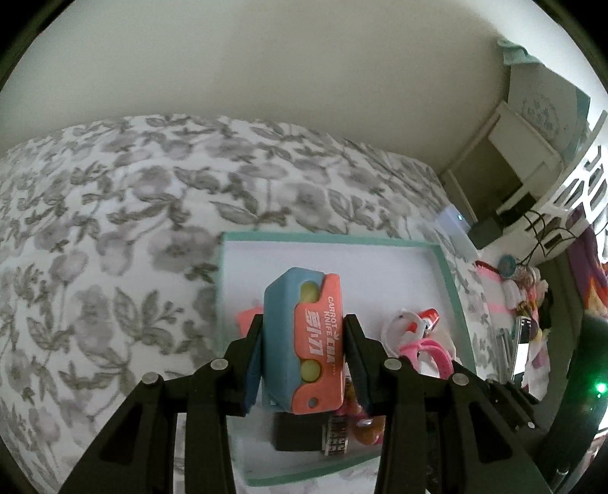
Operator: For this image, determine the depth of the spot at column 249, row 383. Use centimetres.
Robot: 8
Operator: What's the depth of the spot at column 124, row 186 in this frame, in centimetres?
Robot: 24
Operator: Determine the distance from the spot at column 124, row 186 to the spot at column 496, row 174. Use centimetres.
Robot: 86
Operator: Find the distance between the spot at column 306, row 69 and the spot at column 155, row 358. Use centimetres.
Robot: 50
